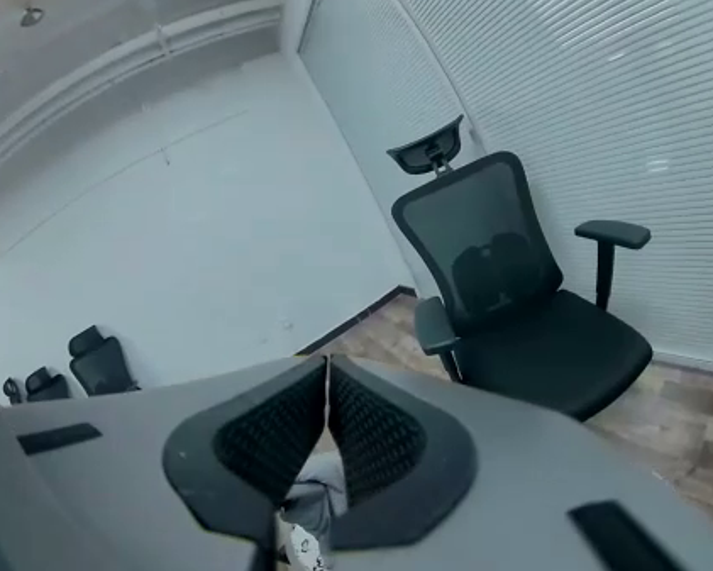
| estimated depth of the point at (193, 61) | 144 cm. |
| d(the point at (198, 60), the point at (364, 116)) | 166 cm. |
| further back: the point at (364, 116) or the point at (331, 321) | The point at (331, 321). |
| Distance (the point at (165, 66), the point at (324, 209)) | 198 cm. |
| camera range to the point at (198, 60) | 146 cm. |
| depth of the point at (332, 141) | 197 cm. |
